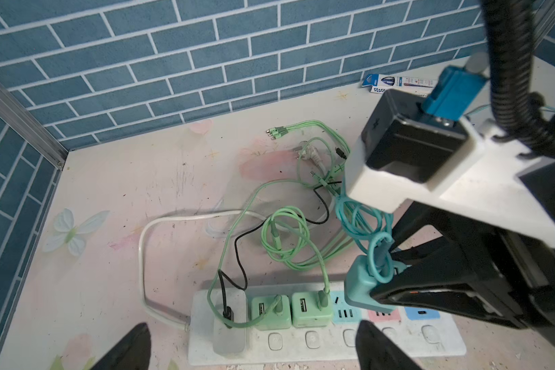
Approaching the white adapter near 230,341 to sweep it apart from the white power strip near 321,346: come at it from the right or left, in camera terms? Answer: Right
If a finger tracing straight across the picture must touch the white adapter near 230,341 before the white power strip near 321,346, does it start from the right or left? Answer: Left
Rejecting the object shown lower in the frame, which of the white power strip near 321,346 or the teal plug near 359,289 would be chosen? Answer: The teal plug
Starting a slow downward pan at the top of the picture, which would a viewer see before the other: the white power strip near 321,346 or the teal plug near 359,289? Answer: The teal plug
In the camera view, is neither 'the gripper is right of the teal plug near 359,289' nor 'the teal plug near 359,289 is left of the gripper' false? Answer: No
